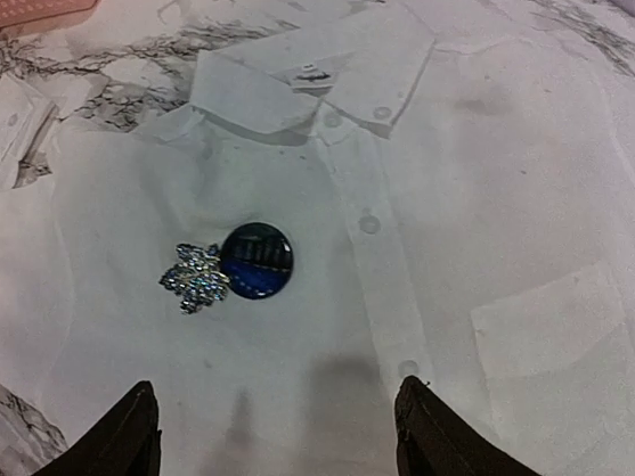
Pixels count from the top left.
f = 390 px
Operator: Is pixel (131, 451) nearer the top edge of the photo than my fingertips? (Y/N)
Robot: N
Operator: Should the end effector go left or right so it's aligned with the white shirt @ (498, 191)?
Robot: right
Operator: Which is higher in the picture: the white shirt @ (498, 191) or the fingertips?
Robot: the white shirt @ (498, 191)
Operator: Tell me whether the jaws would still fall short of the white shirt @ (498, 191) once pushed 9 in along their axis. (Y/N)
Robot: N
